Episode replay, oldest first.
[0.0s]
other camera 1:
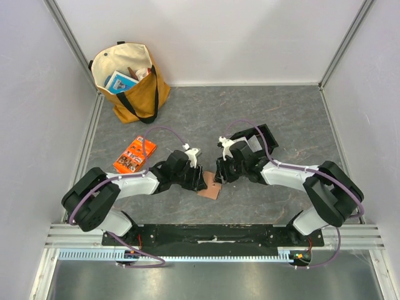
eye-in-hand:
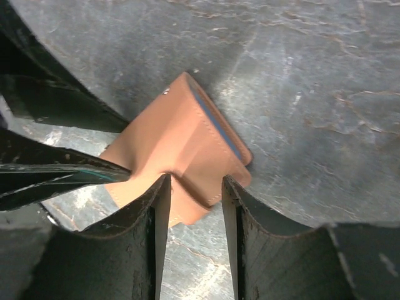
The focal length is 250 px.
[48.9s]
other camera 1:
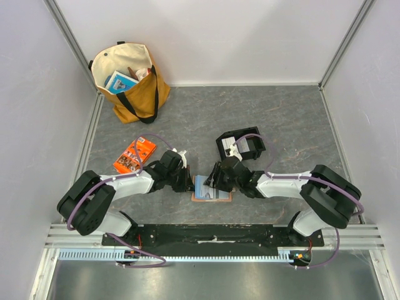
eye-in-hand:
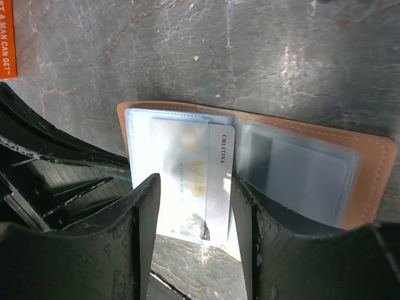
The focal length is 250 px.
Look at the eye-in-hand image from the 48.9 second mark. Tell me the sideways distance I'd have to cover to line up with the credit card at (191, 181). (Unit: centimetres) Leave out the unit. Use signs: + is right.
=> -0.3
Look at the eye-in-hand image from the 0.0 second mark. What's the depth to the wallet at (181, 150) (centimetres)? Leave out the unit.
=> 15.8
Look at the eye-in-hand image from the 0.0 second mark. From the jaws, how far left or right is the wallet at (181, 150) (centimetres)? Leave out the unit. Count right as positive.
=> -0.9
